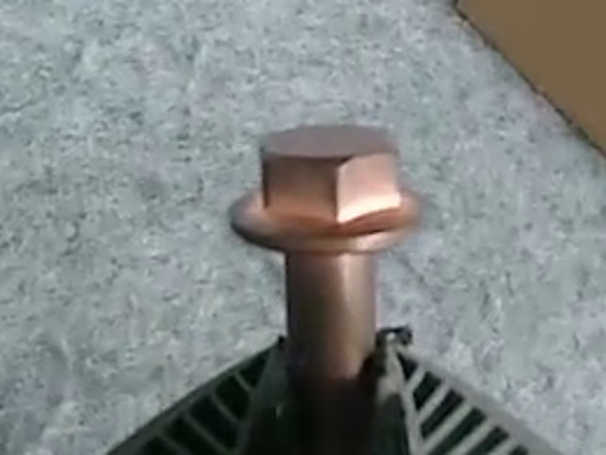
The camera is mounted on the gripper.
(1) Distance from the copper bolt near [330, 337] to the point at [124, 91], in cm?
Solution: approximately 16.2 centimetres
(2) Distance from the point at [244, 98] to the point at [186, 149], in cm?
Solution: approximately 2.5 centimetres
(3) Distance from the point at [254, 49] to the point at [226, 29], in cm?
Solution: approximately 1.0 centimetres
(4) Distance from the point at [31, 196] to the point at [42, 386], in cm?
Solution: approximately 4.6 centimetres
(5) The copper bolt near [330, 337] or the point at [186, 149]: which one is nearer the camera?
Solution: the copper bolt near [330, 337]
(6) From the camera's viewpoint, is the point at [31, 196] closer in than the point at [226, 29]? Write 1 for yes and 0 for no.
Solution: 1
